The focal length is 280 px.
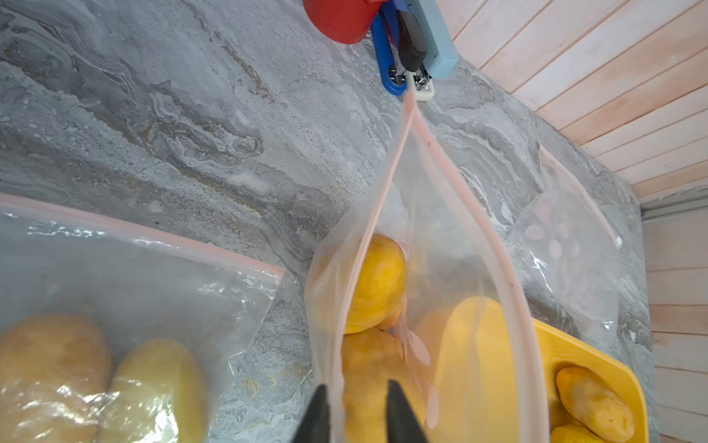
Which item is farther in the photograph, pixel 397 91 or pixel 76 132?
pixel 397 91

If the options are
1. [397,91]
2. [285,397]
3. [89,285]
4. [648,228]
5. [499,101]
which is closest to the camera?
[89,285]

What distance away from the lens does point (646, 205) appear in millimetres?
641

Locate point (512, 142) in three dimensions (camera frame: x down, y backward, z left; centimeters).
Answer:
(-12.2, -47.2, -26.4)

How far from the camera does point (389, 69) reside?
37.5 centimetres

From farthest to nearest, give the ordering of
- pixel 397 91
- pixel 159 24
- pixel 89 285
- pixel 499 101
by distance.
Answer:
pixel 499 101 > pixel 397 91 > pixel 159 24 > pixel 89 285

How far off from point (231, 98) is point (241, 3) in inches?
4.37

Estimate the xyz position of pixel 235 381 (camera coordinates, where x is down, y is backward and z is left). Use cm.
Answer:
(12.7, -23.8, 10.0)

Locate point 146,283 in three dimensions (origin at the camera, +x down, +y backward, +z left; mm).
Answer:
(47, -228, 166)

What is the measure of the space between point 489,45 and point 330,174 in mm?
340

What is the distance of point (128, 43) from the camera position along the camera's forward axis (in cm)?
26.5

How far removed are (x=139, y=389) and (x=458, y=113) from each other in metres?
0.458

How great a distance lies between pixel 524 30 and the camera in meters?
0.419

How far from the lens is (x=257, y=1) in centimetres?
32.9

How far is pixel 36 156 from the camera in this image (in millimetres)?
220

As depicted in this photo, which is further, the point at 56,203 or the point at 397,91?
the point at 397,91

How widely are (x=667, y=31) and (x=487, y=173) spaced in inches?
10.87

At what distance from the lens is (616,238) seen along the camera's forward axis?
0.547m

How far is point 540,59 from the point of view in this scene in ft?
1.463

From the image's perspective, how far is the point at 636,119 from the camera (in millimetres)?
489

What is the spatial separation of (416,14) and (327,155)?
208 millimetres

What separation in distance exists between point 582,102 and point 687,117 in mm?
162

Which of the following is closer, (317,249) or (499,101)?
(317,249)
